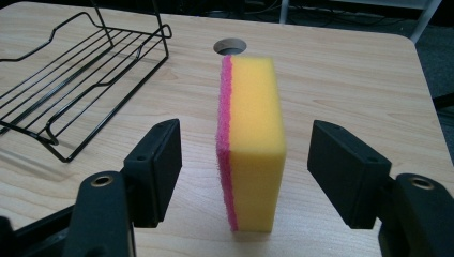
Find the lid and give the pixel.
I can't find the lid in this picture.
